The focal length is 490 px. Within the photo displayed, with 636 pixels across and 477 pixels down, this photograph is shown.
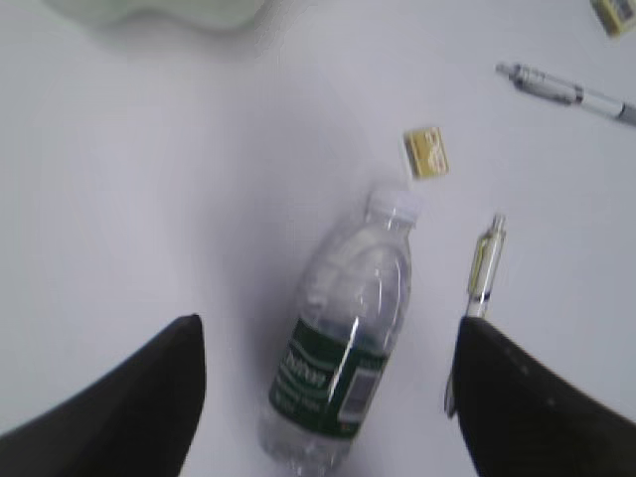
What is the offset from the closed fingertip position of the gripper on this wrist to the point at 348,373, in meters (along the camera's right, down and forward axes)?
(0.014, 0.049, 0.150)

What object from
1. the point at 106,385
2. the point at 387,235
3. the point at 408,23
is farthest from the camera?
the point at 408,23

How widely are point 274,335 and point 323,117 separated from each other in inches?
5.67

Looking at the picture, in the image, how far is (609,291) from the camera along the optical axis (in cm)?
35.6

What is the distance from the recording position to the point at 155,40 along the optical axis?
0.956ft

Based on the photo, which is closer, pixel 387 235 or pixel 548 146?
pixel 387 235

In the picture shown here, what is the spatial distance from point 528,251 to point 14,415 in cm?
34.6

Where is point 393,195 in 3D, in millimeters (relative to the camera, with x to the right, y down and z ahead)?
(49, -17, 320)

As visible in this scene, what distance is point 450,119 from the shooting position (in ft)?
1.069

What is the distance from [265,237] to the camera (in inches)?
12.26

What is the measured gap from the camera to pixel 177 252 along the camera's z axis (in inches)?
11.93

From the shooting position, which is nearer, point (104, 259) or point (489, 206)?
point (104, 259)

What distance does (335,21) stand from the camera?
308mm

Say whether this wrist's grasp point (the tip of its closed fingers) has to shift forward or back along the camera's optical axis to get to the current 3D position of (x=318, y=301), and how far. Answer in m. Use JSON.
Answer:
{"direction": "forward", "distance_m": 0.168}

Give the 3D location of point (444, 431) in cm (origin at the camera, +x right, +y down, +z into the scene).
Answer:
(8.8, 14.8, 34.4)

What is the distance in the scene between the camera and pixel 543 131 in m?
0.338

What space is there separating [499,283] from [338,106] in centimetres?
16.5

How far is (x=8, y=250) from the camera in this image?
0.288 meters

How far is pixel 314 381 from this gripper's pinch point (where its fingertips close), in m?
0.161

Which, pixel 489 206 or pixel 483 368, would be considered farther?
pixel 489 206

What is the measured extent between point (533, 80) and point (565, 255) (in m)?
0.124

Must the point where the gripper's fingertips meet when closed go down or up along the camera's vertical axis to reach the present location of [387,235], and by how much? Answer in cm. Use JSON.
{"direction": "up", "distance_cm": 2.7}

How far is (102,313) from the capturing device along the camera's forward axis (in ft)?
0.981

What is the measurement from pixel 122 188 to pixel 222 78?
0.090 metres

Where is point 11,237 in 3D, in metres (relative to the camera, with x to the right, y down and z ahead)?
(-0.179, 0.010, 0.287)

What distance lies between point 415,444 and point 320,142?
21.8 centimetres

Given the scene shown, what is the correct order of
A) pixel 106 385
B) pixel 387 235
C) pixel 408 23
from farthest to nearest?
pixel 408 23, pixel 387 235, pixel 106 385
